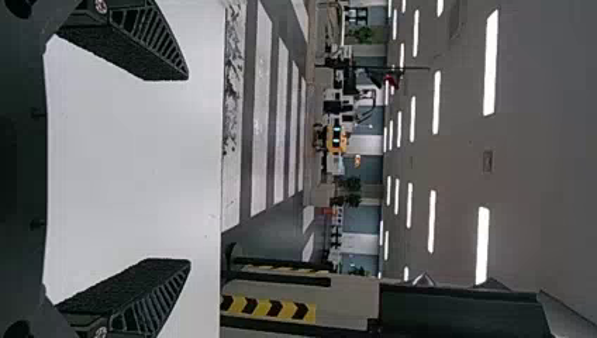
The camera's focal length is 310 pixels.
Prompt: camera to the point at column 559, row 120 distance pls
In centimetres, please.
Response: 249.2 cm

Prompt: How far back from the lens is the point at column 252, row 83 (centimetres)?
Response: 304.9 cm

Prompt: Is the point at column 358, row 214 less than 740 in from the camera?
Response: yes

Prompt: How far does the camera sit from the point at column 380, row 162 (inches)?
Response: 506.0 in

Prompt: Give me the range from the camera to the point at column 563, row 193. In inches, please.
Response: 95.3 in

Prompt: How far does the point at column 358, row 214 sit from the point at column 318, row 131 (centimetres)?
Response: 692.9 cm

